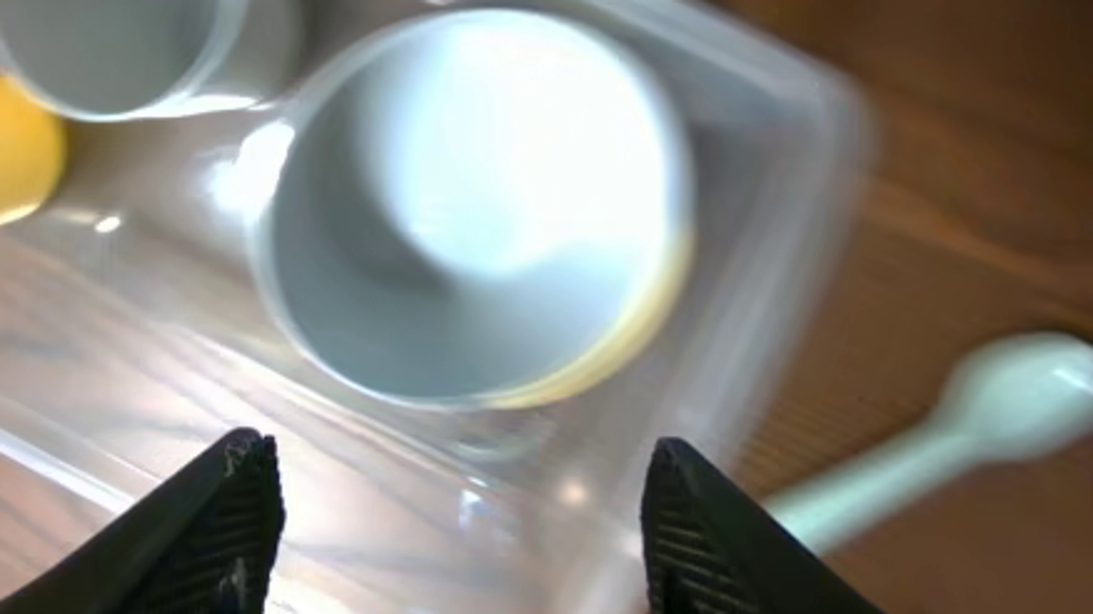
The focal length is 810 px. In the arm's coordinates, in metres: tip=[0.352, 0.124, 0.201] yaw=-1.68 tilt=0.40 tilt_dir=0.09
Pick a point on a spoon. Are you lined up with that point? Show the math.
Spoon: pixel (1039, 385)
Where the gripper would land: (498, 289)
Offset right in the picture ≈ 0.189 m
Offset up in the picture ≈ -0.035 m
Picture right, in the arm's axes = (cos(yaw), sin(yaw)) = (cos(-1.68), sin(-1.68)) = (-0.109, -0.994)
Picture up, in the arm's axes = (-sin(yaw), cos(yaw)) = (0.994, -0.109)
Move = offset right × picture right + offset up × picture up = 0.189 × (-0.109, -0.994) + (-0.035) × (0.994, -0.109) = (-0.055, -0.184) m
Target = tip + move = (0.352, 0.124) + (-0.055, -0.184) = (0.297, -0.060) m
Length of the move = √((-0.055)² + (-0.184)²) = 0.192 m
Lined up (within 0.02 m)? 0.192 ≥ 0.02, so no
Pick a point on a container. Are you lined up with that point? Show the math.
Container: pixel (73, 333)
Where the gripper would land: (498, 289)
Offset right in the picture ≈ -0.172 m
Offset up in the picture ≈ -0.025 m
Picture right, in the arm's axes = (cos(yaw), sin(yaw)) = (cos(-1.68), sin(-1.68)) = (-0.109, -0.994)
Picture up, in the arm's axes = (-sin(yaw), cos(yaw)) = (0.994, -0.109)
Move = offset right × picture right + offset up × picture up = -0.172 × (-0.109, -0.994) + (-0.025) × (0.994, -0.109) = (-0.006, 0.174) m
Target = tip + move = (0.352, 0.124) + (-0.006, 0.174) = (0.346, 0.298) m
Length of the move = √((-0.006)² + 0.174²) = 0.174 m
Lined up (within 0.02 m)? 0.174 ≥ 0.02, so no
